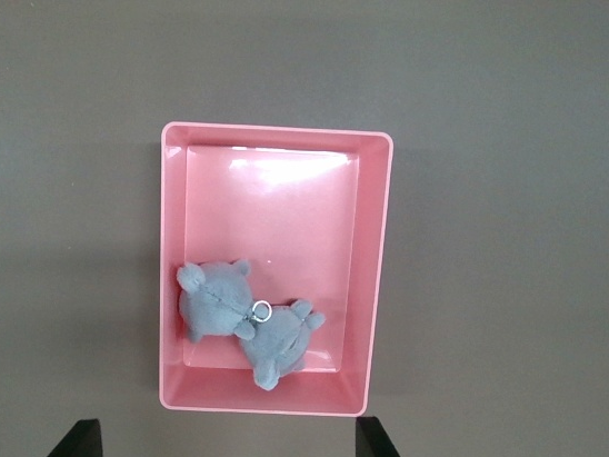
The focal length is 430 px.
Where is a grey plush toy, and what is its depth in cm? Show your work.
Location: (275, 350)
Edges: (253, 371), (311, 313)
Size in the image = √((311 - 253)² + (371 - 313)²) = 82 px
True size ≈ 10.3 cm
Distance = focal length · true size / size in the image = 430 · 10.3 / 82 = 54.0 cm
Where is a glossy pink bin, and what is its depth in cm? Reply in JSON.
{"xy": [288, 199], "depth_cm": 55.1}
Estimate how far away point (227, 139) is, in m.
0.50
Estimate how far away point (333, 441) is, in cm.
61.1
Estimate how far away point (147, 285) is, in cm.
57.1
